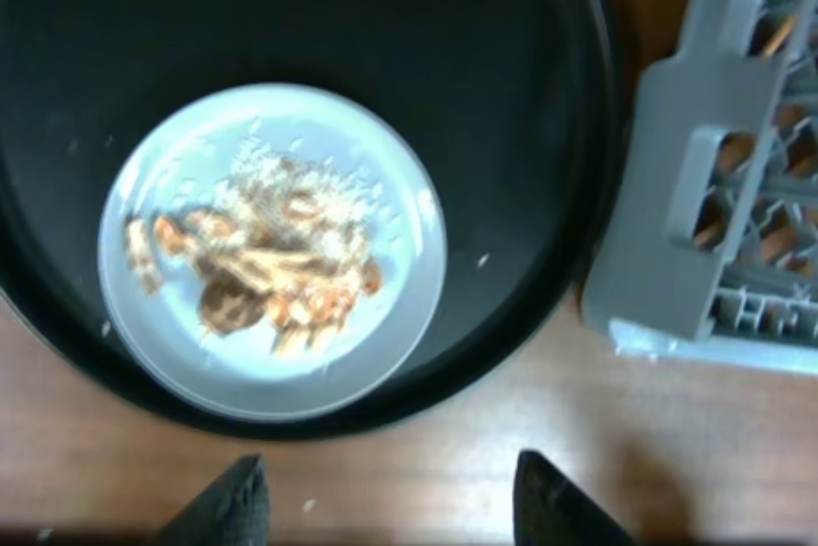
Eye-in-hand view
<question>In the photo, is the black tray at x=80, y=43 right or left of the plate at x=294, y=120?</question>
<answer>left</answer>
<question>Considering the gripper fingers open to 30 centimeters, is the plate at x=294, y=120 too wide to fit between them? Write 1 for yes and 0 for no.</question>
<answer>0</answer>
